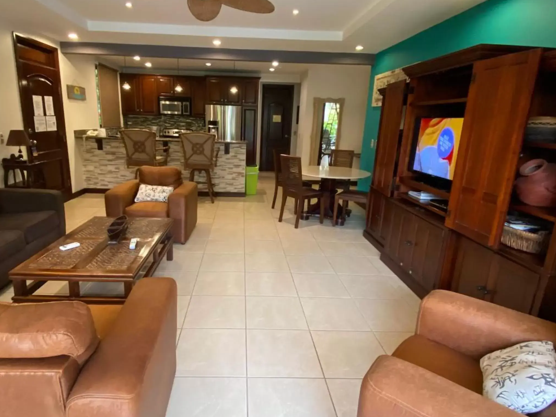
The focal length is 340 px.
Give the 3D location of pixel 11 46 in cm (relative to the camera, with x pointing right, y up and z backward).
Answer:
(-326, 198, -382)

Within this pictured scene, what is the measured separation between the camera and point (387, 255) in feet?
11.4

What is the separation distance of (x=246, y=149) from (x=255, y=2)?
425cm

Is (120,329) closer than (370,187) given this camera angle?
Yes

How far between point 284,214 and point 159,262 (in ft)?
8.68

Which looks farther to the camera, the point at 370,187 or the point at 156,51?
the point at 156,51

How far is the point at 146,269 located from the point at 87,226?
62 centimetres

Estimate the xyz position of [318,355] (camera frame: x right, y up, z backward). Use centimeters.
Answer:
(23, -90, -209)

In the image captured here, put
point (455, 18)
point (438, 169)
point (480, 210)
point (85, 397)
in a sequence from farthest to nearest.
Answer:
point (455, 18) > point (438, 169) > point (480, 210) > point (85, 397)

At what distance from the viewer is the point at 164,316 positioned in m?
1.34

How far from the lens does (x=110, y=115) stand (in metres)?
7.11

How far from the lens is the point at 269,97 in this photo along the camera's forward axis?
27.3 feet

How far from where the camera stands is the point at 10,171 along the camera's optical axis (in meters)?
3.85

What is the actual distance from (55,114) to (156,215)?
2936 mm

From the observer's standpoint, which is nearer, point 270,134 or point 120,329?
point 120,329

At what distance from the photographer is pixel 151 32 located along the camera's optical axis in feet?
14.2

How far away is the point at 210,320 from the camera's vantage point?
234 centimetres

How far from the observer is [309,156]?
287 inches

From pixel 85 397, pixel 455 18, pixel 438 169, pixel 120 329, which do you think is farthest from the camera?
pixel 455 18

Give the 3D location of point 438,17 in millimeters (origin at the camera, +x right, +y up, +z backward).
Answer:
(1589, 1925, -3528)

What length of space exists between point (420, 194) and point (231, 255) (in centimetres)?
188

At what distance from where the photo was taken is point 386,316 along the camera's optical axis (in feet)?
8.47

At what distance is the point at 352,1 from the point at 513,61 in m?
2.01
